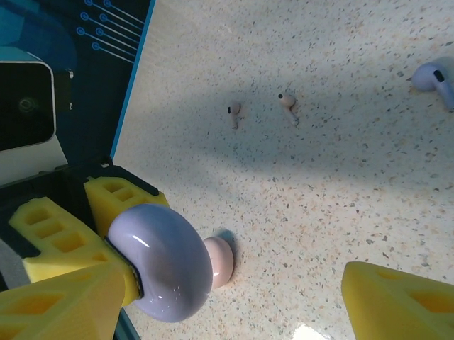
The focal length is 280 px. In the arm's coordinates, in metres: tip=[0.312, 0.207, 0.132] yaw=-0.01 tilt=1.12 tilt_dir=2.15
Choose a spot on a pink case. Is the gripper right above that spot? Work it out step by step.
Pink case: pixel (220, 261)
Going straight down, the gripper lands at: (384, 277)
Error right in the picture ≈ -0.137 m
Error up in the picture ≈ 0.019 m
Picture right, in the arm's axes = (cos(yaw), sin(yaw)) = (cos(-0.01), sin(-0.01)) = (1.000, -0.010)
Picture up, in the arm's axes = (-sin(yaw), cos(yaw)) = (0.010, 1.000)
Move = error right * picture right + error up * picture up = -0.137 * (1.000, -0.010) + 0.019 * (0.010, 1.000) = (-0.137, 0.020) m
Goal = tip + move = (0.312, 0.207) + (-0.137, 0.020) = (0.175, 0.227) m
Length of the move = sqrt((-0.137)^2 + 0.020^2) = 0.138 m
Lined up (within 0.02 m)? 0.138 >= 0.02, so no
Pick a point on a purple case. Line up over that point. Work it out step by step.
Purple case: pixel (160, 261)
Going straight down, the gripper lands at: (384, 277)
Error right in the picture ≈ -0.020 m
Error up in the picture ≈ 0.005 m
Picture right, in the arm's axes = (cos(yaw), sin(yaw)) = (cos(-0.01), sin(-0.01)) = (1.000, -0.010)
Picture up, in the arm's axes = (-sin(yaw), cos(yaw)) = (0.010, 1.000)
Move = error right * picture right + error up * picture up = -0.020 * (1.000, -0.010) + 0.005 * (0.010, 1.000) = (-0.020, 0.005) m
Goal = tip + move = (0.312, 0.207) + (-0.020, 0.005) = (0.292, 0.212) m
Length of the move = sqrt((-0.020)^2 + 0.005^2) = 0.021 m
Already lined up (within 0.02 m)? 0.021 >= 0.02, so no
